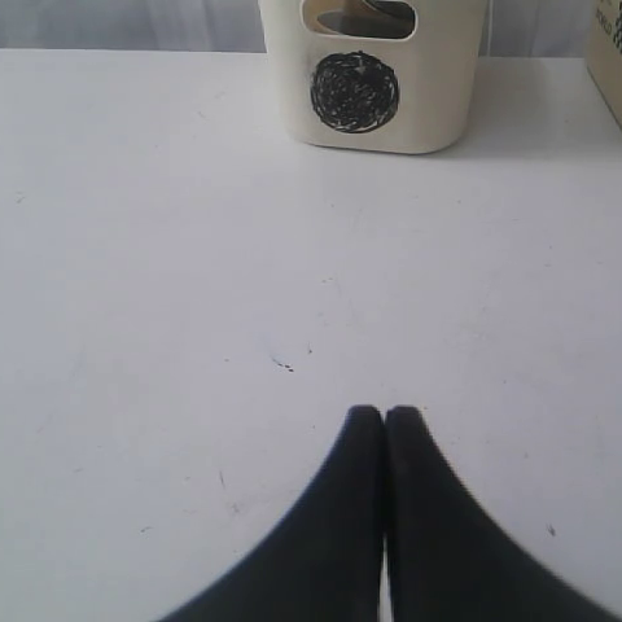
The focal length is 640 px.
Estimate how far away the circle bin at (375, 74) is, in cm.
47.9
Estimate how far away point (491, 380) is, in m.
0.323
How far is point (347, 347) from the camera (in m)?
0.339
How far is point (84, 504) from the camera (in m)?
0.264
